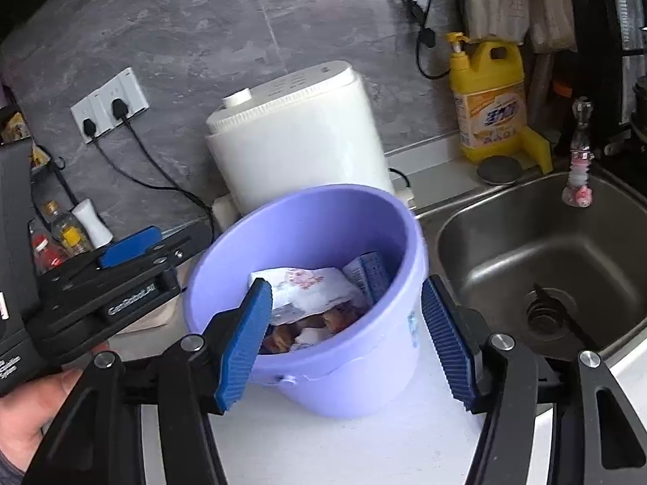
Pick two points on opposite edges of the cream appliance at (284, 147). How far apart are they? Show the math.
True size ≈ 18.6 cm
Edges: (217, 166), (374, 123)
Size in the image = sqrt((374 - 217)^2 + (166 - 123)^2) = 163 px
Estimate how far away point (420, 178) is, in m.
0.581
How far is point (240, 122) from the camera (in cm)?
30.6
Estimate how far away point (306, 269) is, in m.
0.341
